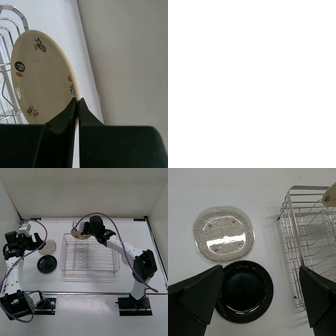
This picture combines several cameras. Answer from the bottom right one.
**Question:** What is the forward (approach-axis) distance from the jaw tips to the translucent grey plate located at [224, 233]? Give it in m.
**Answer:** 0.185 m.

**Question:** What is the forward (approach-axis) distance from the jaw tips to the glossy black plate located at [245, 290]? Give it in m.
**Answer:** 0.063 m.

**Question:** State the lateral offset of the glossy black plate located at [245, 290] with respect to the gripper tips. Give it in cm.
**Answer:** For the glossy black plate located at [245, 290]: 4.4 cm to the left.

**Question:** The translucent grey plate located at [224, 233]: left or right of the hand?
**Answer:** Left, as far as I can tell.

